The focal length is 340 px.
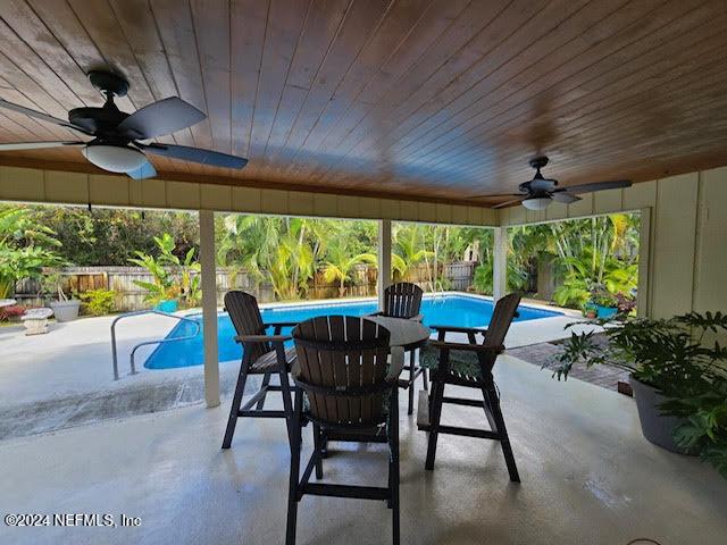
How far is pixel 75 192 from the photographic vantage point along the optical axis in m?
2.99

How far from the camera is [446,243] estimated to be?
10.9 meters

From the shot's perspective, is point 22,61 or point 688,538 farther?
point 688,538

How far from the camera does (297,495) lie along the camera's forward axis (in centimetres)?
172

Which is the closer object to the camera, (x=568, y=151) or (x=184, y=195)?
(x=568, y=151)

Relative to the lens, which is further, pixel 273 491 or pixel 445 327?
pixel 445 327

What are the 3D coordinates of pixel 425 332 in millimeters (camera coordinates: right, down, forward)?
(467, 450, 2576)

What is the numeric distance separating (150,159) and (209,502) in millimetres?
2653

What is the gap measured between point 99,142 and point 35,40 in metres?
0.45

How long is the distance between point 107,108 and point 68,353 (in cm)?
540

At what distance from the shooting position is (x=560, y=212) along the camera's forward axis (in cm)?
468

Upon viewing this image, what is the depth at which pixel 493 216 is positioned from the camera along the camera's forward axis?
557 centimetres

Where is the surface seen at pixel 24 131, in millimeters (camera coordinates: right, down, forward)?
(-2270, -947, 2285)

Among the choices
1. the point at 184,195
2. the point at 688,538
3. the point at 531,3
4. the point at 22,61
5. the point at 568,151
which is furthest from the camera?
the point at 184,195

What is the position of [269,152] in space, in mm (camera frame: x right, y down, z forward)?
(-765, -978, 2787)

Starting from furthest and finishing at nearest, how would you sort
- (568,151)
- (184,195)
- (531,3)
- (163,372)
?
(163,372), (184,195), (568,151), (531,3)

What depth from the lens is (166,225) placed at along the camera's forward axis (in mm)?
10797

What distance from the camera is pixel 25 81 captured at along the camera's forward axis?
5.38ft

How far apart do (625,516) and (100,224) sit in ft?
40.7

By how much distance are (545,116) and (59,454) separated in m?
4.09

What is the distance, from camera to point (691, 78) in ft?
5.34

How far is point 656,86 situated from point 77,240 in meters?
12.3

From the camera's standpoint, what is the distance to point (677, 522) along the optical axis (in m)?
1.85
